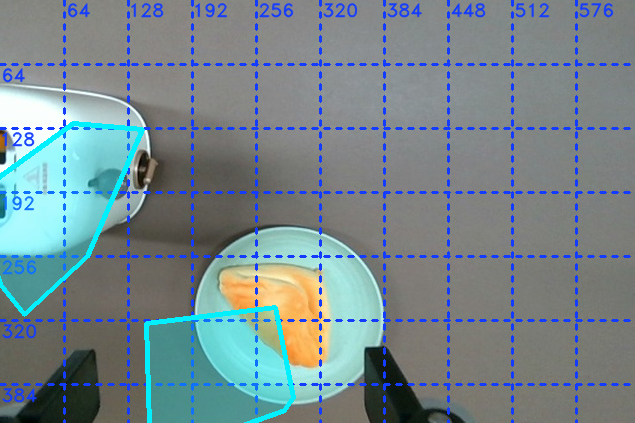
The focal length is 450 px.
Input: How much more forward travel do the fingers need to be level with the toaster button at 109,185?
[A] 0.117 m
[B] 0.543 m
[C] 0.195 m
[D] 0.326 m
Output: C
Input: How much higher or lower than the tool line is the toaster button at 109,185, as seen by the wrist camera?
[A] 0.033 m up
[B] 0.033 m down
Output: A
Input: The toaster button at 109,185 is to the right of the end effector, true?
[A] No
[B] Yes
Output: A
